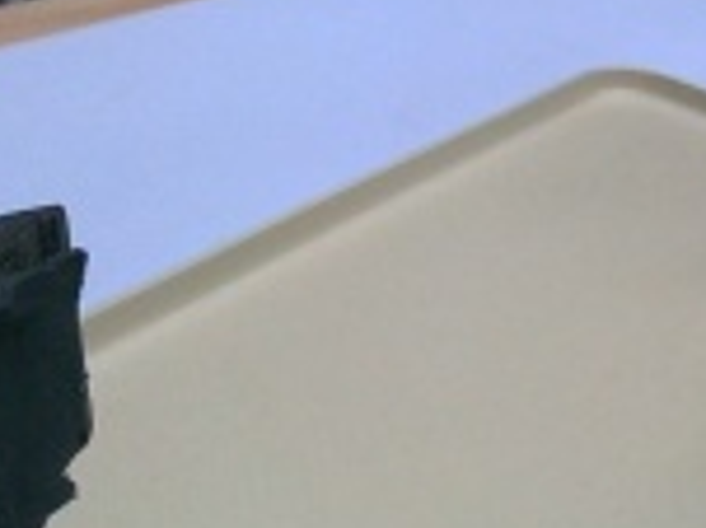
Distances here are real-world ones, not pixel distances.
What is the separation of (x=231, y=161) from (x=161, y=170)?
0.028m

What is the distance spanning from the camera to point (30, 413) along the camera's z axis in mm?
85

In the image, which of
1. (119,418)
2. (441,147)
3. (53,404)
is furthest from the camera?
(441,147)

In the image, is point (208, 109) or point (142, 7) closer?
point (208, 109)

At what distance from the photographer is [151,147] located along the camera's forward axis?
0.431 metres

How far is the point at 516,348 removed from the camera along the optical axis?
325 millimetres

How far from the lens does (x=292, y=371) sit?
312mm

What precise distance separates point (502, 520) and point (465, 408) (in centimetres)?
4.3

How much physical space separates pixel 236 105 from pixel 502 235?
153 mm

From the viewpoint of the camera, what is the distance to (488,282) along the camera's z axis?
355 millimetres

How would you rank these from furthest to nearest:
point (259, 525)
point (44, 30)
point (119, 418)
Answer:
point (44, 30)
point (119, 418)
point (259, 525)

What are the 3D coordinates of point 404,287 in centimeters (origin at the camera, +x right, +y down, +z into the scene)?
(1.8, 0.8, 35.0)

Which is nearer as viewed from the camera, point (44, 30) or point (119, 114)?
point (119, 114)

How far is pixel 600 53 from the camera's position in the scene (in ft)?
1.797

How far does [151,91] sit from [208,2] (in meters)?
0.123

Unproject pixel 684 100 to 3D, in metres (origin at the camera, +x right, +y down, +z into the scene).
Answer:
(0.164, -0.081, 0.483)

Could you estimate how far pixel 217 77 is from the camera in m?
0.494

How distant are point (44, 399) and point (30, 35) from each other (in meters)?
0.519

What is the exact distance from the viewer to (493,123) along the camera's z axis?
1.437 ft

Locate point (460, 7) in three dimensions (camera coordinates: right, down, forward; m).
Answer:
(0.065, -0.153, 0.596)

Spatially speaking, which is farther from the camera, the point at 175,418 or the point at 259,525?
the point at 175,418

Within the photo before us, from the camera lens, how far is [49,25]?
1.898 ft

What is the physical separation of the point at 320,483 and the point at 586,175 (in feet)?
0.682
